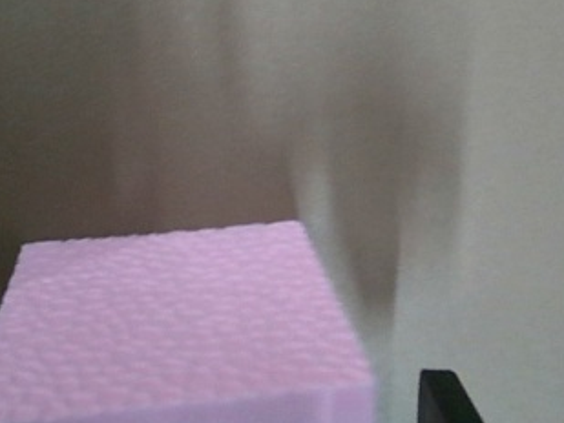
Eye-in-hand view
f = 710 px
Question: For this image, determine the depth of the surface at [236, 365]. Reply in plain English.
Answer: The depth of the surface at [236, 365] is 107 millimeters.

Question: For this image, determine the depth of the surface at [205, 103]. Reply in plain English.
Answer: The depth of the surface at [205, 103] is 144 millimeters.

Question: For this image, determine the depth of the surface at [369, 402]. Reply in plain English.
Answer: The depth of the surface at [369, 402] is 105 millimeters.

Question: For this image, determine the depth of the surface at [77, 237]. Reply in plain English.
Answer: The depth of the surface at [77, 237] is 150 millimeters.

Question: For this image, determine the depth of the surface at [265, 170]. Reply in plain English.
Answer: The depth of the surface at [265, 170] is 151 millimeters.

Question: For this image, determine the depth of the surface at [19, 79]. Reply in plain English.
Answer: The depth of the surface at [19, 79] is 136 millimeters.

